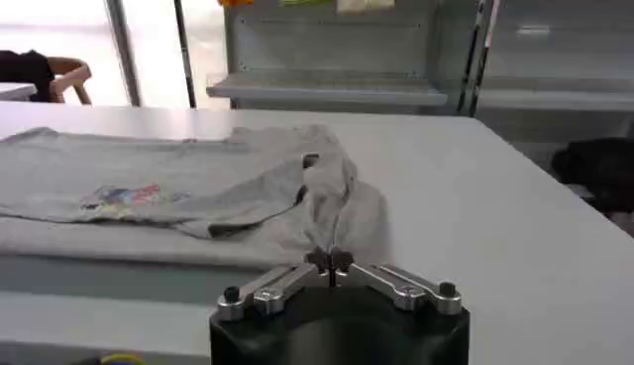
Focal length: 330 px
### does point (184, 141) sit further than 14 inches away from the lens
Yes

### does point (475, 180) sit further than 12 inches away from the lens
Yes

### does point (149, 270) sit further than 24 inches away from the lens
No

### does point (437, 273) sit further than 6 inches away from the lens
Yes

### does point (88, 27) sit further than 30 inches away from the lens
Yes

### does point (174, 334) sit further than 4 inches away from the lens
Yes

